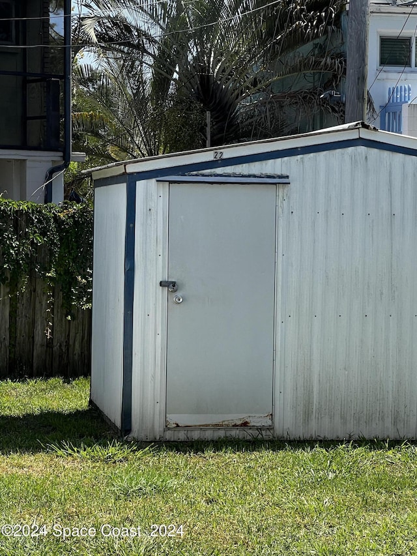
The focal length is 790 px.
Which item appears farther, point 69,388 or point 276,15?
point 276,15

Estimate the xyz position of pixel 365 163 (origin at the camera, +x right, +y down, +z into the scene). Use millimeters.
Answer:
(1318, -961, 6613)

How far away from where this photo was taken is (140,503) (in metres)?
4.89

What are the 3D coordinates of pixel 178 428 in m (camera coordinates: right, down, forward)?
(-0.25, 1.22, 6.39)

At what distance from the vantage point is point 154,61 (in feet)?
52.8

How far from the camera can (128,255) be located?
6.36 m

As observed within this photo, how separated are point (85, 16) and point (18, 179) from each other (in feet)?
13.1

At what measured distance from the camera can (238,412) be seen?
6469 mm

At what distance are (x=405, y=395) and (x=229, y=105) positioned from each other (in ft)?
34.8

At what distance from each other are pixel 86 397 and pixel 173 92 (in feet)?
32.8

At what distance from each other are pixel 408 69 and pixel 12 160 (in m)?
7.86

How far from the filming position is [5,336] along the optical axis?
352 inches

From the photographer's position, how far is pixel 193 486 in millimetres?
5242

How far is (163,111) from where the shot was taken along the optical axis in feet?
54.1

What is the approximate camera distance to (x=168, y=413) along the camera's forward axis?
6383mm

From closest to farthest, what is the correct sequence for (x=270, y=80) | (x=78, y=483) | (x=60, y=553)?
1. (x=60, y=553)
2. (x=78, y=483)
3. (x=270, y=80)

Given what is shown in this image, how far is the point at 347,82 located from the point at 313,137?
9.57 feet

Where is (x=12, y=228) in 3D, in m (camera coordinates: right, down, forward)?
(-2.18, -0.55, 8.75)

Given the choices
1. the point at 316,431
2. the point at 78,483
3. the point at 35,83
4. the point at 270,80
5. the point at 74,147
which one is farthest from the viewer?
the point at 74,147

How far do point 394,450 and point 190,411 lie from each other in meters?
1.65

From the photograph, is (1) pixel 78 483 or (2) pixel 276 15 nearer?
(1) pixel 78 483

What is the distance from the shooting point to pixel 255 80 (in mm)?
16375

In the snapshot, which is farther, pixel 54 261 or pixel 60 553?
pixel 54 261
